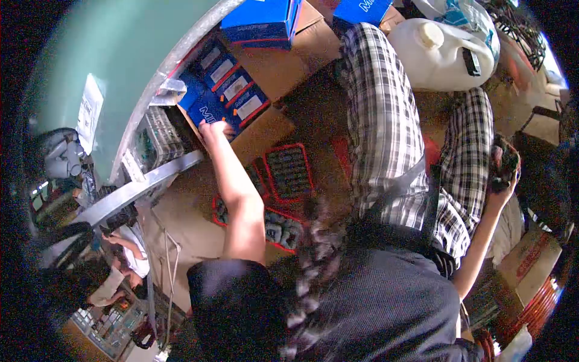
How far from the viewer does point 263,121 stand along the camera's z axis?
0.553 m

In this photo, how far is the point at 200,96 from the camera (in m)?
0.571

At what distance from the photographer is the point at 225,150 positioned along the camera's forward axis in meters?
0.396

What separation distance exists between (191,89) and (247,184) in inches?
20.39

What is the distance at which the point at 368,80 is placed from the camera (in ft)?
0.951

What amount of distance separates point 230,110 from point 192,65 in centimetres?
27.5

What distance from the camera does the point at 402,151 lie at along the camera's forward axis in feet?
0.969

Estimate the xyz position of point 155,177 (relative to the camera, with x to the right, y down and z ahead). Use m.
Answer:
(-0.407, -0.009, 0.414)

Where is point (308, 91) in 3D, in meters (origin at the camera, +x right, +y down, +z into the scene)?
(0.030, -0.261, 0.497)

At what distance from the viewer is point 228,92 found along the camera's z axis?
21.69 inches

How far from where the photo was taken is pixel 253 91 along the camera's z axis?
539 millimetres

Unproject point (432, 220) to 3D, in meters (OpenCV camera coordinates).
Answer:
(0.230, 0.068, 0.254)

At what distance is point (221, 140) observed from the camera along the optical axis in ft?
1.344

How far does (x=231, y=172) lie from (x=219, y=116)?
0.340 metres

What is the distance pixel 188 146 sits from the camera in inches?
27.38
